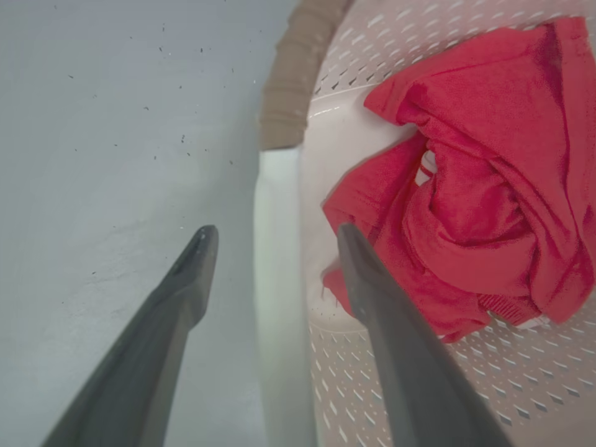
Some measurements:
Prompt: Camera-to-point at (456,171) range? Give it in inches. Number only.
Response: 7.7

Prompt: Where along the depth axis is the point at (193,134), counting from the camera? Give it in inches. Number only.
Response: 9.0

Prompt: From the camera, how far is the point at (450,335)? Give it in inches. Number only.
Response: 9.3

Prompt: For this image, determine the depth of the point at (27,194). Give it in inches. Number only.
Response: 8.6

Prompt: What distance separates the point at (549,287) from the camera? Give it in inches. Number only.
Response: 8.3

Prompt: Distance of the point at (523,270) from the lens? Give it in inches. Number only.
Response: 8.2

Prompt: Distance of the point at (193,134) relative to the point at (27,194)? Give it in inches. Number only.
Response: 5.3

